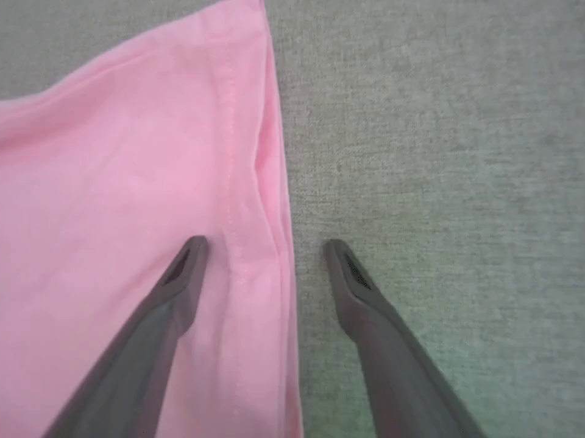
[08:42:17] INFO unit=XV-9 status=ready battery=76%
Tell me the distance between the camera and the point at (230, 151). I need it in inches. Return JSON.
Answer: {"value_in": 4.0}
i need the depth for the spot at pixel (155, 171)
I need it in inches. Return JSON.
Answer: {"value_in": 4.1}
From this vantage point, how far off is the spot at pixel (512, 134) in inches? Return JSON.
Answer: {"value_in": 3.9}
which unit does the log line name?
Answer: the log line names unit XV-9.
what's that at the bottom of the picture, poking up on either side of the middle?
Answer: those are the two dark fingers of a gripper.
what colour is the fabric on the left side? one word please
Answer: pink
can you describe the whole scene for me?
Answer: a piece of soft pink cloth with a folded, stitched edge lies on a plain greyish surface. two dark gripper fingers reach in from the bottom, one over the cloth and the other over the bare surface beside it.
